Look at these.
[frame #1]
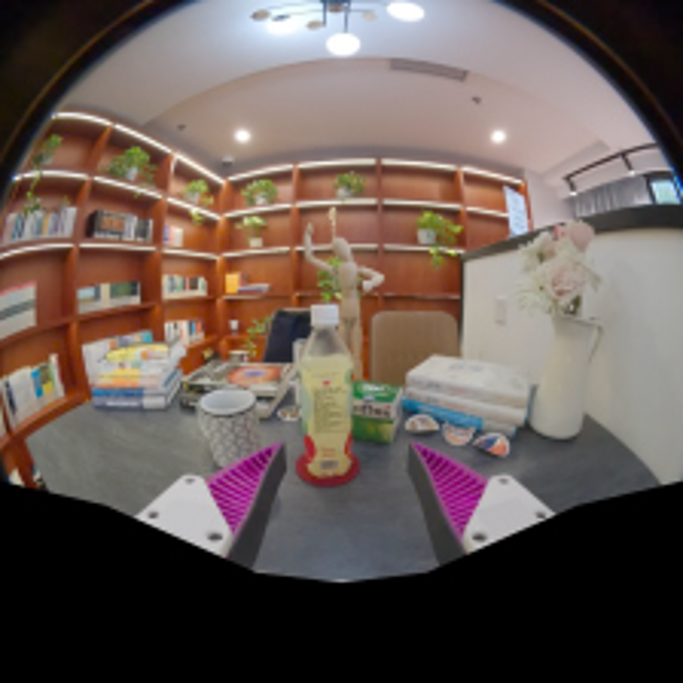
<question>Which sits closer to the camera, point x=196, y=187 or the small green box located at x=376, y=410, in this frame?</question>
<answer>the small green box located at x=376, y=410</answer>
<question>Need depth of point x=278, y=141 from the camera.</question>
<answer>1.9 m</answer>
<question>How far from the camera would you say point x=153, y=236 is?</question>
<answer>1.5 m</answer>
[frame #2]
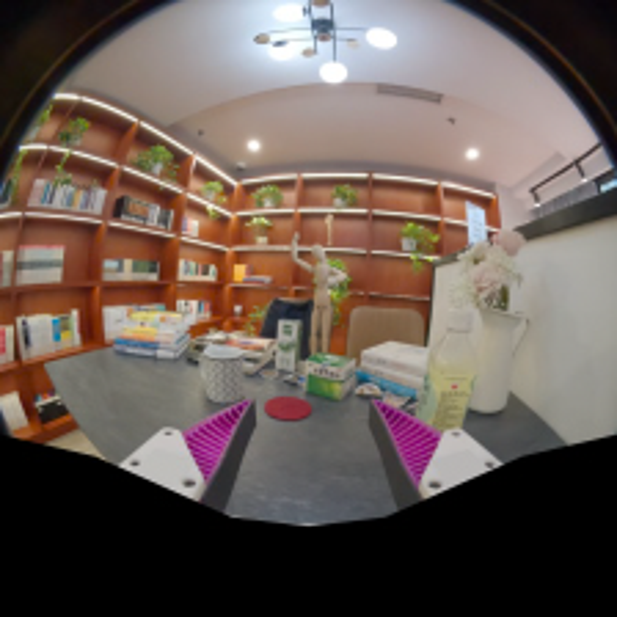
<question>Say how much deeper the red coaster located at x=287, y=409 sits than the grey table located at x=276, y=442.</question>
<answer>0.1 m</answer>
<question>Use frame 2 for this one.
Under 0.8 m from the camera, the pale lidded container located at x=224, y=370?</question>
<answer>yes</answer>
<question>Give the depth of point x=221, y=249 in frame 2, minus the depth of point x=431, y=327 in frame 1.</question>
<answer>1.6 m</answer>
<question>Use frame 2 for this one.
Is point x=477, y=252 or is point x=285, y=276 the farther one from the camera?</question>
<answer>point x=285, y=276</answer>
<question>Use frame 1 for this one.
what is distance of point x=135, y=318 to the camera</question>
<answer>1.6 m</answer>
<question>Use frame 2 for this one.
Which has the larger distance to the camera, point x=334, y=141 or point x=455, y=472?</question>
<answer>point x=334, y=141</answer>
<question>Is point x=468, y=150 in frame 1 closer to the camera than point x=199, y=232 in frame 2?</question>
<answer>yes</answer>
